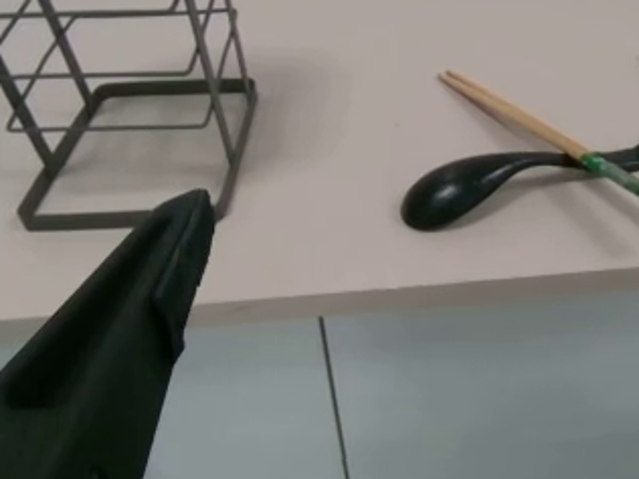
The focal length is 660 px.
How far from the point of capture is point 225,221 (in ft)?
1.31

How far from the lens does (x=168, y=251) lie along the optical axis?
114mm

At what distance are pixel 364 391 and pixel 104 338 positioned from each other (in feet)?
1.08

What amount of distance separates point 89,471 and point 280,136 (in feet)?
1.28

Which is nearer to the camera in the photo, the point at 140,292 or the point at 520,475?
the point at 140,292

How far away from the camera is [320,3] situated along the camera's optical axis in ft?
2.09

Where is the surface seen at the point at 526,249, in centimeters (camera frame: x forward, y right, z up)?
(34.8, 11.3, -0.5)

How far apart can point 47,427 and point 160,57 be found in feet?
1.74

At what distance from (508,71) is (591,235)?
0.20 metres

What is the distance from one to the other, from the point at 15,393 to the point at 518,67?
0.48m

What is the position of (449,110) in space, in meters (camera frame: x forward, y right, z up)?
(0.464, 0.093, 0.092)

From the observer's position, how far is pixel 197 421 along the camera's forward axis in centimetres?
44.1

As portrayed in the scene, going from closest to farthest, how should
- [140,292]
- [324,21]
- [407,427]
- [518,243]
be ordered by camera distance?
1. [140,292]
2. [518,243]
3. [407,427]
4. [324,21]

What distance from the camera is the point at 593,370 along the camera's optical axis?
401 mm

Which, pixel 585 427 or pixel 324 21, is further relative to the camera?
pixel 324 21

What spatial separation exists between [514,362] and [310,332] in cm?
12.7

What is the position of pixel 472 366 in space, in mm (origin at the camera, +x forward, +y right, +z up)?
(396, 94, -78)

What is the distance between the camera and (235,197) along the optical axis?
41.6cm

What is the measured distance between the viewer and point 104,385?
89 mm

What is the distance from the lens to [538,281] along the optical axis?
0.33m

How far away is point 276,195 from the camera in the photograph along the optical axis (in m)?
0.41

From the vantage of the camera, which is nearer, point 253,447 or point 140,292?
point 140,292

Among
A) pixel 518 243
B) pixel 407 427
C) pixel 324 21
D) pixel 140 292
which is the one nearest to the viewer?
pixel 140 292
